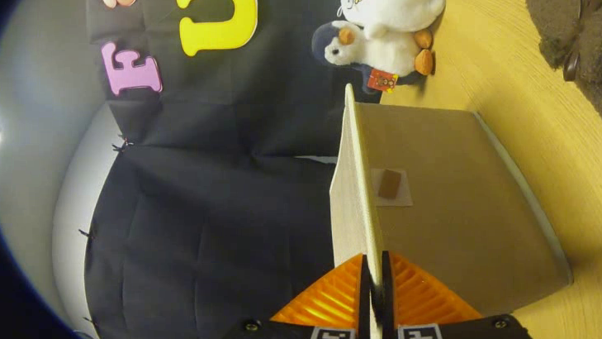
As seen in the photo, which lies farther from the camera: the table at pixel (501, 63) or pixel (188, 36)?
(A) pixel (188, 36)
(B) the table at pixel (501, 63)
(A)
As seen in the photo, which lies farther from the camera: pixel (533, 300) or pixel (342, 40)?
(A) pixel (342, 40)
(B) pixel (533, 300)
(A)
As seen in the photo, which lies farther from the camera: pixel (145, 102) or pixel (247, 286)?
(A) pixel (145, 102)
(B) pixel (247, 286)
(A)
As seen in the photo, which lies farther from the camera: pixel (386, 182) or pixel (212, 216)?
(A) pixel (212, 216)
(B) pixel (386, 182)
(A)
